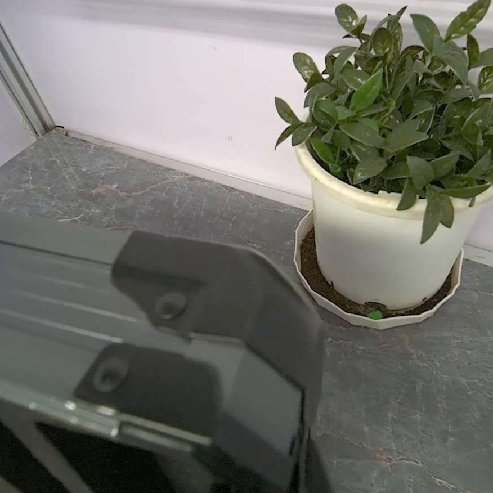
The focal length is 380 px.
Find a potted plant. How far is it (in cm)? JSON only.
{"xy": [406, 140], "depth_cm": 21.5}
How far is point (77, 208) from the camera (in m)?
0.516
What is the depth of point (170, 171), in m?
0.541
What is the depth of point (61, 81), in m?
0.581
